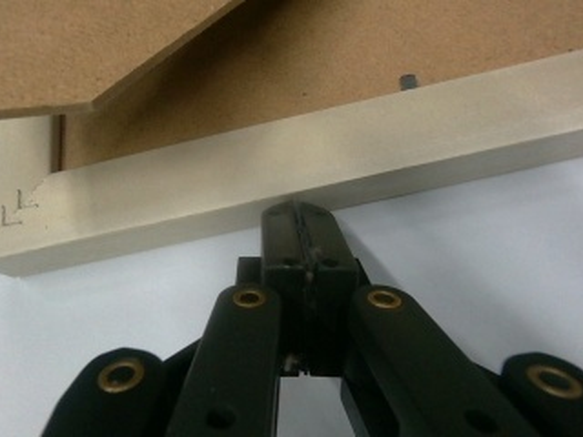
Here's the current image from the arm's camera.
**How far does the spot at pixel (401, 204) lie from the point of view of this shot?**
5.0 inches

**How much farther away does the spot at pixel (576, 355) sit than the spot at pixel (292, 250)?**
1.5 inches

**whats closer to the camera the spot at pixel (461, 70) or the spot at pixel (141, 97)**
the spot at pixel (461, 70)

